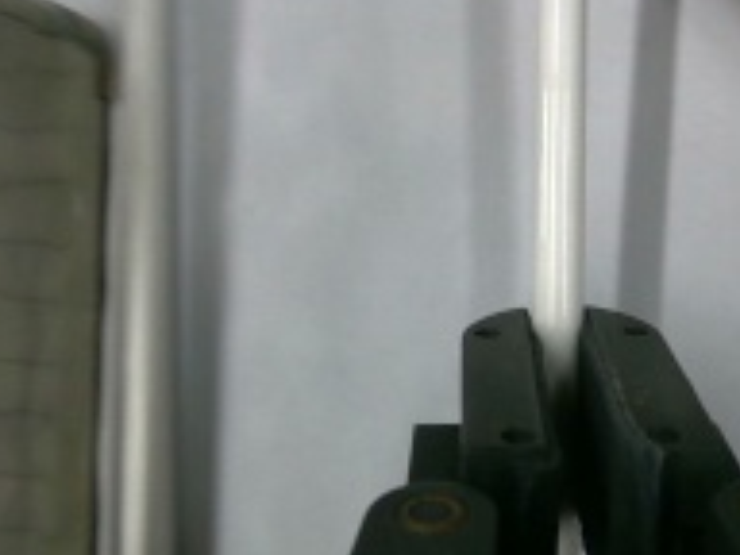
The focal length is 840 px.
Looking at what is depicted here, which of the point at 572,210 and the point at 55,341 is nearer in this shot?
the point at 572,210

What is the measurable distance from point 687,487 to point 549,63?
0.061 metres

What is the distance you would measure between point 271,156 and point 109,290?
3.9 centimetres

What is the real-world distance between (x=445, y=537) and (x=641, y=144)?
0.074 m

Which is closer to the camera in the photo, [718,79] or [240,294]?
[718,79]

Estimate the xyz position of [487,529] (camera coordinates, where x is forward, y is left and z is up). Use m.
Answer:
(0.067, -0.010, -0.021)

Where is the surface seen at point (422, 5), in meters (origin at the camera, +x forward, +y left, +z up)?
(0.134, -0.009, 0.043)

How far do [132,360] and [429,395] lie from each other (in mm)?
56

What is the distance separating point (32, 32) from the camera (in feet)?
0.461

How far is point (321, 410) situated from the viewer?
13.9 centimetres

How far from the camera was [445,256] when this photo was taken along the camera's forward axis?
131 millimetres

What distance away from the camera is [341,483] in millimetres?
138

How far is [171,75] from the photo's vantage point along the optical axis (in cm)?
15.2

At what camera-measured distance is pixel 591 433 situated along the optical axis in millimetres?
88

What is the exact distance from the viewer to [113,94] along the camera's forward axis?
0.157 meters

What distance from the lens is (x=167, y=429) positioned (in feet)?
0.497

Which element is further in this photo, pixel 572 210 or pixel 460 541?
pixel 572 210

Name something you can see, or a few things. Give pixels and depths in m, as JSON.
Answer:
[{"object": "white chopstick", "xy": [556, 90], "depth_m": 0.110}]
